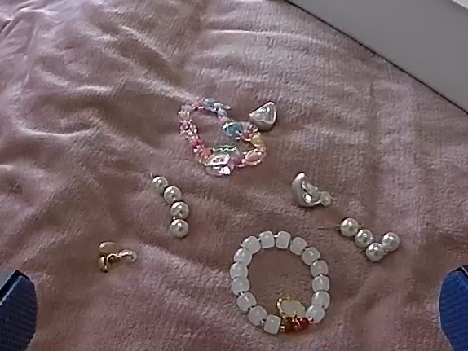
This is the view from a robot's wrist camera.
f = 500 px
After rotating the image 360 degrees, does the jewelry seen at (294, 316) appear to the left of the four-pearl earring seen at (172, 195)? no
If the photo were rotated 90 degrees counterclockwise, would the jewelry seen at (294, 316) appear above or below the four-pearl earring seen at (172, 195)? above
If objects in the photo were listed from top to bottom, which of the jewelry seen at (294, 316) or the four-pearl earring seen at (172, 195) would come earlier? the four-pearl earring
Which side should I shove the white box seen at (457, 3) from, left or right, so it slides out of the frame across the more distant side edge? right
